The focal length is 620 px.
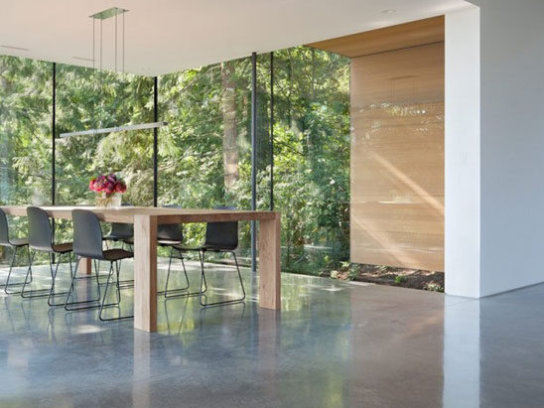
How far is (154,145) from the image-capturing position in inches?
343

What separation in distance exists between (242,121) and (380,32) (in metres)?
2.20

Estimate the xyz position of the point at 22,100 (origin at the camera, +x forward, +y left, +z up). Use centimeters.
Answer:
(767, 298, 124)

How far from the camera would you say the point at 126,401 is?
280 centimetres

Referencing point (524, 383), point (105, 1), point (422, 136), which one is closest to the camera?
point (524, 383)

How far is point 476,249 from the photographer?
522 centimetres

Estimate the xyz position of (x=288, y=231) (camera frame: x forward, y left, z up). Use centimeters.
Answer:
(728, -19, -32)

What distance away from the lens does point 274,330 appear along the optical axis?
13.7 feet

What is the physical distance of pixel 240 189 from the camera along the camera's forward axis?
7664 millimetres

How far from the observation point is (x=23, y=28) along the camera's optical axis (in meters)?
6.22

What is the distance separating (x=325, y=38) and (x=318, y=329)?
3.37 m

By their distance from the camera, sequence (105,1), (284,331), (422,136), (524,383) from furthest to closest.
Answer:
(422,136), (105,1), (284,331), (524,383)

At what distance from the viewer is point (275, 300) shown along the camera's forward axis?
16.2 feet

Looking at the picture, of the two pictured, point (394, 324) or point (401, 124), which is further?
point (401, 124)

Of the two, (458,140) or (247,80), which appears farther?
(247,80)

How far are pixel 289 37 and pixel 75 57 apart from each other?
2.70m

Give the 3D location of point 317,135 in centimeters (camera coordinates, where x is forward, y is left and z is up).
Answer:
(733, -54, 81)

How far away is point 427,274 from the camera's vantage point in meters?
6.55

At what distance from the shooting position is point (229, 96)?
793cm

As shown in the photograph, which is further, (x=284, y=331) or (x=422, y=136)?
(x=422, y=136)

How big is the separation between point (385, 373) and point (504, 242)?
2.87 metres

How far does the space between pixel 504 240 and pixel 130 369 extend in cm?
363

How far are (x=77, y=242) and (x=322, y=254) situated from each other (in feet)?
9.91
